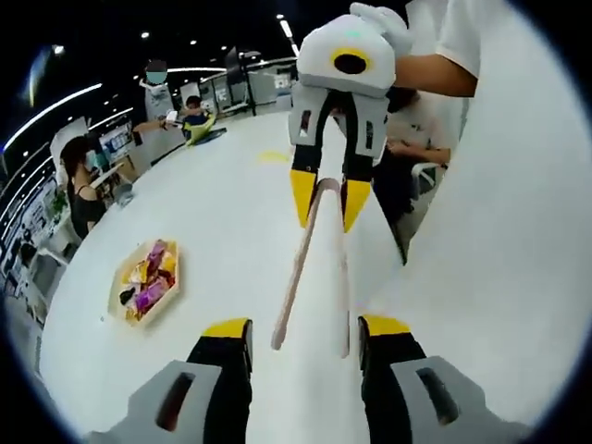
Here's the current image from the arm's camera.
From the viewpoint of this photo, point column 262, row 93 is 4.52 meters away.
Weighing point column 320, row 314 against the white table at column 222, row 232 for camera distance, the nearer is point column 320, row 314.
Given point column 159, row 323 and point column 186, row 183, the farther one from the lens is point column 186, row 183.
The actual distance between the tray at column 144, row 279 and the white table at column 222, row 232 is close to 0.19 meters.
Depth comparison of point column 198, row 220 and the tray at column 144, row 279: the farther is point column 198, row 220.
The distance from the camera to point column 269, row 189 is 0.49 meters.
